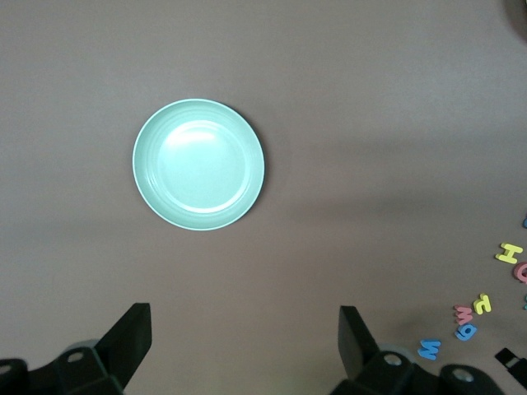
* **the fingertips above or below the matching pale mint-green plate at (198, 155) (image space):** Below
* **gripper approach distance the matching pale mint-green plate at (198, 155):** 342 millimeters
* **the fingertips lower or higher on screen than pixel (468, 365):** Higher
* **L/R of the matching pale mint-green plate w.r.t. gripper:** Left
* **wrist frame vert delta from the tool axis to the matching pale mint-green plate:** 103 millimeters up
